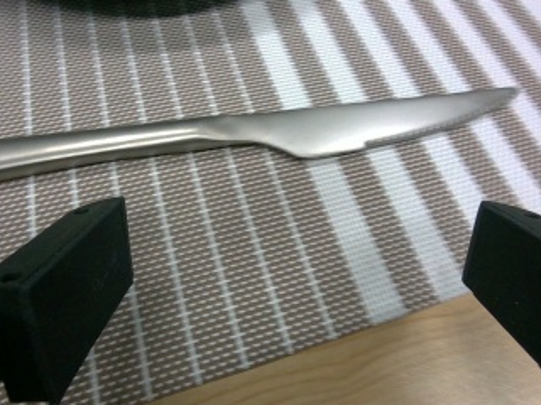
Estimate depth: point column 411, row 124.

5.4 in

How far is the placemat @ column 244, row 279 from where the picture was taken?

4.3 in

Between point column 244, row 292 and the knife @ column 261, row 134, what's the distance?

2.2 in

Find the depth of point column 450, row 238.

4.8 in

